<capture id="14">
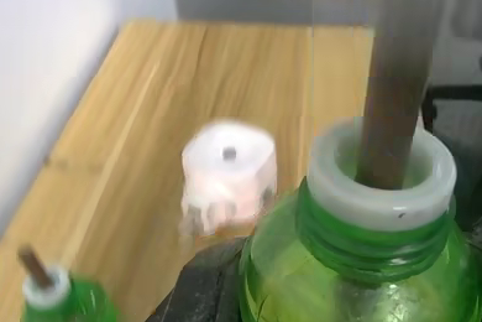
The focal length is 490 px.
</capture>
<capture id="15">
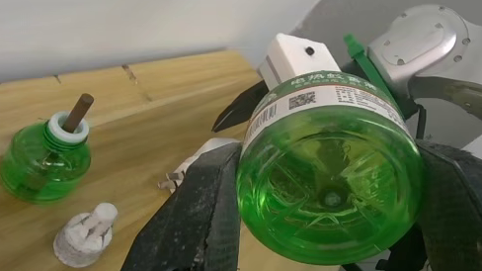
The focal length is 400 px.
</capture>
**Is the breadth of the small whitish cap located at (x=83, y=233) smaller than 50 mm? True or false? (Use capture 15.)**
True.

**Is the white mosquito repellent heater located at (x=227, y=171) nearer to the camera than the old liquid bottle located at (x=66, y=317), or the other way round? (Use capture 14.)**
Between the old liquid bottle located at (x=66, y=317) and the white mosquito repellent heater located at (x=227, y=171), the one more in the foreground is the old liquid bottle.

